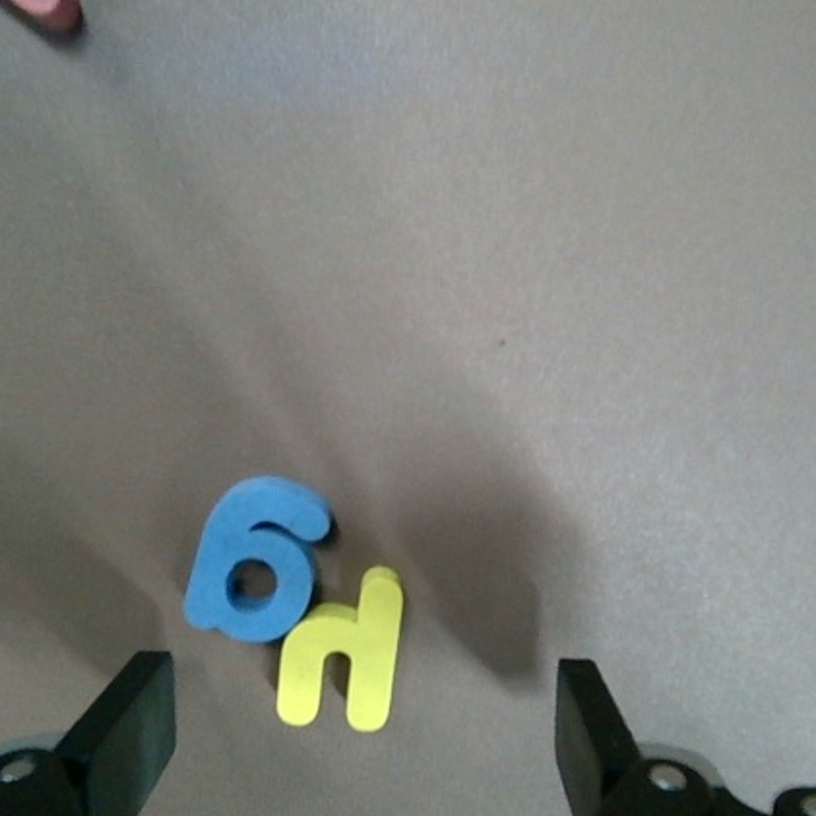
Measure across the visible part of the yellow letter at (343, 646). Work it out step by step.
Actual size: about 2.2 cm
Edges: (286, 639), (396, 653)
Apparent size = sqrt((396 - 286)^2 + (653 - 639)^2) = 111 px
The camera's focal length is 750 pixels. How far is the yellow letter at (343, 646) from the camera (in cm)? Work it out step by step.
Depth = focal length * actual size / apparent size = 750 * 2.2 / 111 = 14.9 cm
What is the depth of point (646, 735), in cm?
16.3
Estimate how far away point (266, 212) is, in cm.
14.0
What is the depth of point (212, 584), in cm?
14.4
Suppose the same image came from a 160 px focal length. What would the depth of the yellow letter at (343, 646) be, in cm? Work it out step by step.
Depth = focal length * actual size / apparent size = 160 * 2.2 / 111 = 3.2 cm
